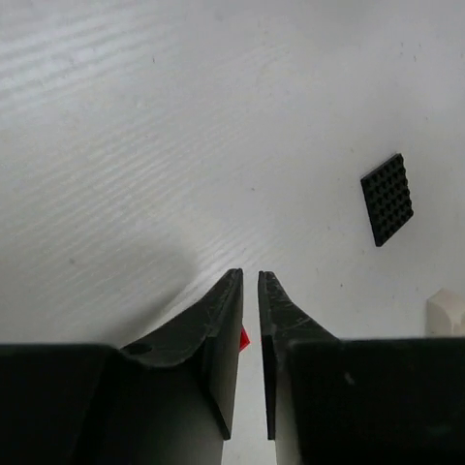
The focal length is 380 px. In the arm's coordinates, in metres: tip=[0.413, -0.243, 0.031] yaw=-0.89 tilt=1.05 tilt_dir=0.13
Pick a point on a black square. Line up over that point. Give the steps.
Black square: pixel (386, 184)
Where the gripper would land: (216, 273)
Offset right in the picture: about 0.135 m
Offset up in the picture: about 0.045 m
Picture right, in the arm's axes = (cos(yaw), sin(yaw)) = (cos(-0.89), sin(-0.89)) = (0.629, -0.777)
Picture up, in the arm's axes = (-sin(yaw), cos(yaw)) = (0.777, 0.629)
Move = offset right * picture right + offset up * picture up = 0.135 * (0.629, -0.777) + 0.045 * (0.777, 0.629) = (0.120, -0.077) m
Goal = tip + move = (0.413, -0.243) + (0.120, -0.077) = (0.533, -0.320) m
Distance to move = sqrt(0.120^2 + (-0.077)^2) = 0.143 m
Already lined up (within 0.02 m)? 0.143 >= 0.02, so no
